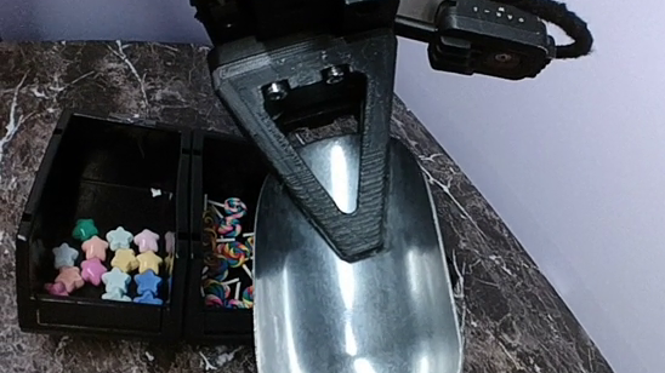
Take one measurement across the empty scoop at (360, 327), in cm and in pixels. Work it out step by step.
True size ~ 6.3 cm
Opposite edges: (257, 345), (454, 312)
Size in the image = sqrt((454 - 257)**2 + (345 - 312)**2) = 200 px
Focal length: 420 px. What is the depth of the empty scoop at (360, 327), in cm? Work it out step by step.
Depth = focal length * true size / size in the image = 420 * 6.3 / 200 = 13.2 cm
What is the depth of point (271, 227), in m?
0.14
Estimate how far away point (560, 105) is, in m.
0.61
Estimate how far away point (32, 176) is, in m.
0.30
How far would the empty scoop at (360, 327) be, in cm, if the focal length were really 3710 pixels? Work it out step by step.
Depth = focal length * true size / size in the image = 3710 * 6.3 / 200 = 116.9 cm
